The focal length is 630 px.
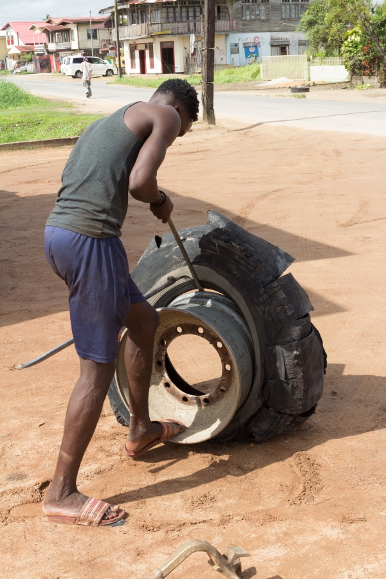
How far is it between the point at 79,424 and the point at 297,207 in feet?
22.4

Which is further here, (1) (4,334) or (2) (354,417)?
(1) (4,334)

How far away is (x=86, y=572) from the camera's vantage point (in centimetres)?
247

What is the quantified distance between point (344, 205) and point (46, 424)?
6.39 m

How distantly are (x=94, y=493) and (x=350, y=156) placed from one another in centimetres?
1066

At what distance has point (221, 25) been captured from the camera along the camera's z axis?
55.7 metres

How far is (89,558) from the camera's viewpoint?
2551mm

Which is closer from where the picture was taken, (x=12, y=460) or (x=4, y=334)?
(x=12, y=460)

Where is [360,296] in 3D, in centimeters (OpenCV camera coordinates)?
(148, 7, 559)

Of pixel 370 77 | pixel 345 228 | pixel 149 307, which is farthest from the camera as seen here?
pixel 370 77

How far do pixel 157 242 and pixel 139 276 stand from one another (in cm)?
26

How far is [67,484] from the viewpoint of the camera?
2809 millimetres

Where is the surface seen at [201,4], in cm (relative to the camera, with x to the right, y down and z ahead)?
(73, -2602, 5794)

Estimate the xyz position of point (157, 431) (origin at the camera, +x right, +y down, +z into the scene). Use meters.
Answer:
(-0.18, 0.73, 3.26)

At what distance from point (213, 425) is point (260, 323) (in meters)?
0.60

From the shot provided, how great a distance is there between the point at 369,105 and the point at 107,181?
67.3 feet

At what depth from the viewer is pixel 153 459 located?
3.37 meters

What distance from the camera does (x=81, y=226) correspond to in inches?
106

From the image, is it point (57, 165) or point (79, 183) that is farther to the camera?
point (57, 165)

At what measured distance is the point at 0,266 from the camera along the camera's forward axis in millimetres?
7066

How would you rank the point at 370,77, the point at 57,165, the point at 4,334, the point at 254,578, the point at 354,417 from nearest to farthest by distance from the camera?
the point at 254,578 → the point at 354,417 → the point at 4,334 → the point at 57,165 → the point at 370,77

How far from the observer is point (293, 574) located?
243cm

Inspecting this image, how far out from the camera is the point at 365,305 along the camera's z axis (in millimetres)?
5375
